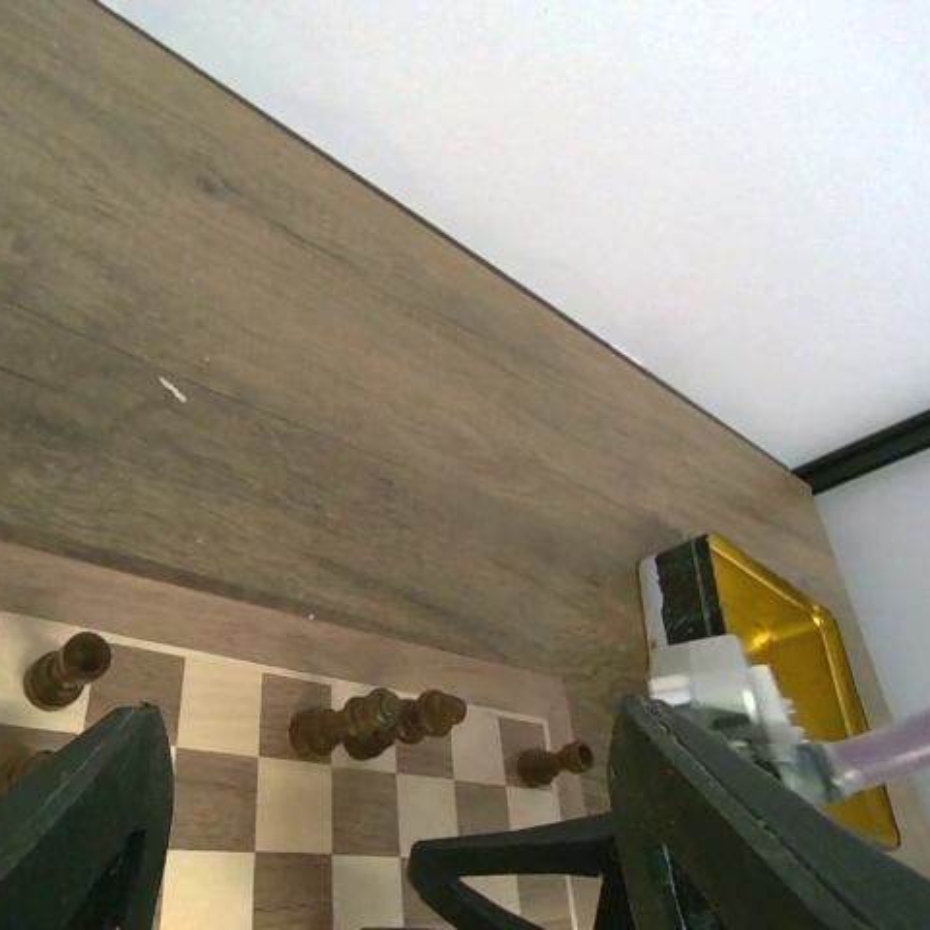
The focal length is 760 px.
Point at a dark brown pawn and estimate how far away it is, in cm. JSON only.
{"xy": [59, 677], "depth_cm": 21.2}
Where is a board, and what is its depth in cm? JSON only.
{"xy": [283, 841], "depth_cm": 25.3}
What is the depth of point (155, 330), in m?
0.350
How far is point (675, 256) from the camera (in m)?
0.626
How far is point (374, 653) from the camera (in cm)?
31.5
